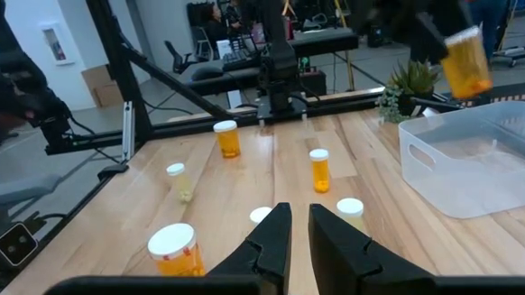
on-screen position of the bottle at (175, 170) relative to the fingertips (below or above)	above
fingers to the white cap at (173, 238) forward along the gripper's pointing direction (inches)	5.6
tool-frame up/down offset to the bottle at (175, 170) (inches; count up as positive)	-4.2
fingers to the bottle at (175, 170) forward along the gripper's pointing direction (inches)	12.1
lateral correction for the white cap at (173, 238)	left
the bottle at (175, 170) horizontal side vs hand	left
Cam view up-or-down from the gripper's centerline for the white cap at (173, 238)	down
